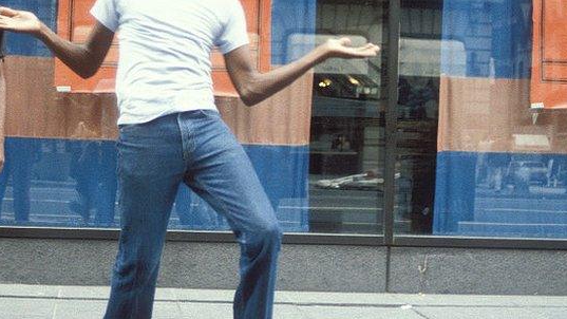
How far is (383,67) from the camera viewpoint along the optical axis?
27.2 feet

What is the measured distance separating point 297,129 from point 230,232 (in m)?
0.93

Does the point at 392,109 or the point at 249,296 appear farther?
the point at 392,109

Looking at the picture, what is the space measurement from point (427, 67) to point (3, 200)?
126 inches

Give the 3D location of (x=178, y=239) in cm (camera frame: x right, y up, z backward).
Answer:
(-74, -56, -796)

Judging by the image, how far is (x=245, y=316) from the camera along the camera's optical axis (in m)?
4.26

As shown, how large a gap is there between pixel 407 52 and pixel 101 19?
13.4 ft

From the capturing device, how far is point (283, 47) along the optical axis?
27.0ft

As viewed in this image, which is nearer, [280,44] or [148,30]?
[148,30]

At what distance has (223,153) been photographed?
14.3 ft

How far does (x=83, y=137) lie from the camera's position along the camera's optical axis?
8040mm

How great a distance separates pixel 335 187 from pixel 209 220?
947mm

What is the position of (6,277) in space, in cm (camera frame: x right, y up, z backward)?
(-194, -82, -782)

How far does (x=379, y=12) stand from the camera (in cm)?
828

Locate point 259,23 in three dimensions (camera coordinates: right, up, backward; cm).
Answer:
(-18, 98, -817)

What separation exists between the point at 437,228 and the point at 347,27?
161 cm

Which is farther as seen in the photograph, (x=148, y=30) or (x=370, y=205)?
(x=370, y=205)

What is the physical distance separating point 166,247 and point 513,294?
254 cm

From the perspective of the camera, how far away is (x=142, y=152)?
4370mm

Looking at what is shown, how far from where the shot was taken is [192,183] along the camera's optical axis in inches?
175

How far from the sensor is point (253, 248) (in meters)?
4.18
